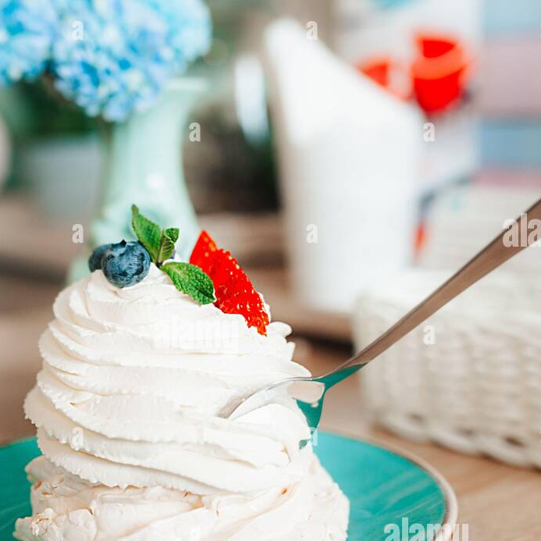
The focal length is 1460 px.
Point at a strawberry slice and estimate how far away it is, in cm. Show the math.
Location: (229, 283)
Endpoints: (197, 238), (265, 335)
Apparent size = √((265 - 197)² + (335 - 238)²) = 118 px
Actual size ≈ 3.5 cm
Depth = focal length · actual size / apparent size = 1460 · 3.5 / 118 = 43.3 cm
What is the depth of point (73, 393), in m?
0.428
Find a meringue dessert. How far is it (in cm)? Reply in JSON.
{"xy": [169, 433], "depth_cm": 40.6}
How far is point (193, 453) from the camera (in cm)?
40.6
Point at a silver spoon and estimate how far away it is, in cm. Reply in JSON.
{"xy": [467, 275], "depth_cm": 42.9}
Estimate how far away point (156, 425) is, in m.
0.407
